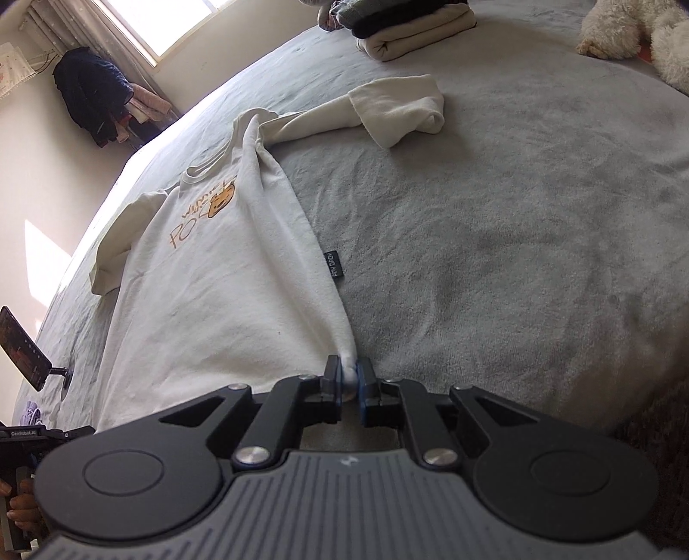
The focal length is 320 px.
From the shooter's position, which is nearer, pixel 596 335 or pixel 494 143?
pixel 596 335

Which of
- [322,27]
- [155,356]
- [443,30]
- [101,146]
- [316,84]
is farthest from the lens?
[101,146]

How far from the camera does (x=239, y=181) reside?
1.078ft

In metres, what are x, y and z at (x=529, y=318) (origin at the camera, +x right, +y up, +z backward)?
(0.082, -0.015, -0.127)

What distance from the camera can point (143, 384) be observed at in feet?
0.830

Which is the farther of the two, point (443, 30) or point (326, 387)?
point (443, 30)

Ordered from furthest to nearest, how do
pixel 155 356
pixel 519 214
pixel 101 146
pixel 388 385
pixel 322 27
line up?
pixel 101 146 > pixel 322 27 > pixel 155 356 > pixel 519 214 > pixel 388 385

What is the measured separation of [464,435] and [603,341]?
8.4cm

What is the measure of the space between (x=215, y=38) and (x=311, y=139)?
2543mm

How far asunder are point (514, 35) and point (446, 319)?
0.417 m

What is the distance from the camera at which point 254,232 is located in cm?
27.9

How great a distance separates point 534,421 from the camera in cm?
6.3

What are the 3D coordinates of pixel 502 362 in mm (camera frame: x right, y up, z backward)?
(67, -32, -124)

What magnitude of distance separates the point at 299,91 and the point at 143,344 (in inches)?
19.28

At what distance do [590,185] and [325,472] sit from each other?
198 mm

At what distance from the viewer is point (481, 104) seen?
233 mm

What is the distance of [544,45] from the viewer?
24.4cm

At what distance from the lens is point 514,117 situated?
0.673 ft

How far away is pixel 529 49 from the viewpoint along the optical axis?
253 millimetres

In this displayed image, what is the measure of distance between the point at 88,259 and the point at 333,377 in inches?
42.89

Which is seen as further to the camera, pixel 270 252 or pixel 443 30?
pixel 443 30

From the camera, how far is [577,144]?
0.161m

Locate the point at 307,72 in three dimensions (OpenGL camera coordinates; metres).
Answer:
(-0.085, 0.461, -0.575)
